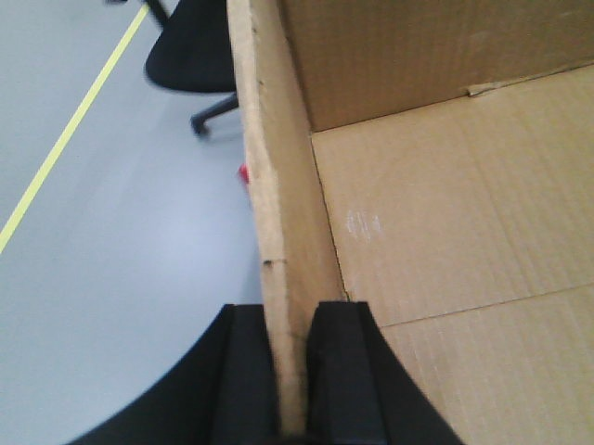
Q1. Of the office chair at pixel <189, 55> and the spot at <284, 332>, which is a longer way from the camera?
A1. The office chair at pixel <189, 55>, by depth.

Q2. Which one is more in the foreground, the spot at <345, 298> or the spot at <122, 182>?
A2. The spot at <345, 298> is closest.

Q3. I need the actual distance from the spot at <345, 298> to the spot at <432, 161>, not the on-screen one. (in cm)
A3. Close to 10.9 centimetres.

Q4. Quick one: depth of the grey floor at pixel <111, 278>? (in cm)
A4. The camera is 126.9 centimetres from the grey floor at pixel <111, 278>.

Q5. Distance of the spot at <535, 142> from the lens? (in cm)
A5. About 32.2 centimetres.

